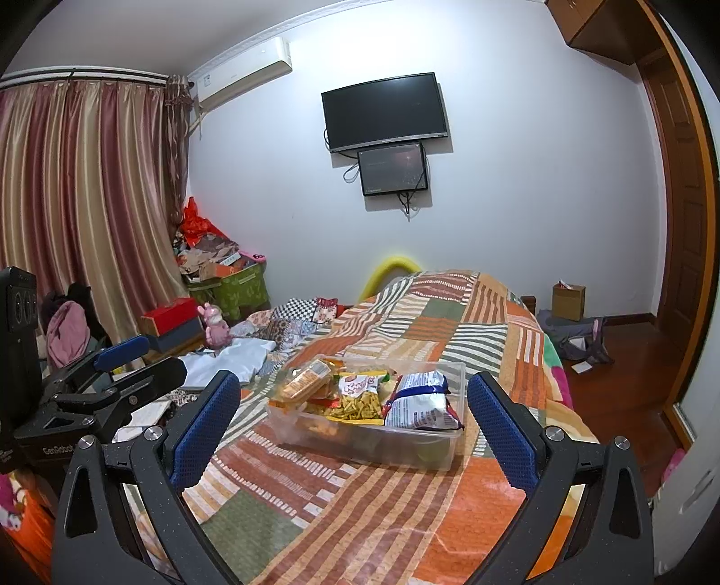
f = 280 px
Operator: Pixel (264, 178) — depth? A rough figure will do. Tell me briefly.
Robot: 6 ft, roughly.
Operator: From this vantage point, how far off is pixel (393, 105)? A rough figure will do. Tell me briefly.
Robot: 4 ft from the camera.
Operator: Which one's further back, pixel (212, 331) or pixel (519, 207)? Tell me briefly.
Robot: Pixel (519, 207) is further away.
Operator: What depth does the camera see pixel (183, 321) at? A rough figure will do. Tell me briefly.
Robot: About 4 ft from the camera.
Operator: how far away is pixel (183, 321) from pixel (319, 265)
A rough figure will do. Tell me briefly.
Robot: Close to 3 ft.
Operator: Which of pixel (319, 265) and pixel (320, 454) is at the greater distance from the camera? Tell me briefly.
Robot: Pixel (319, 265), by depth.
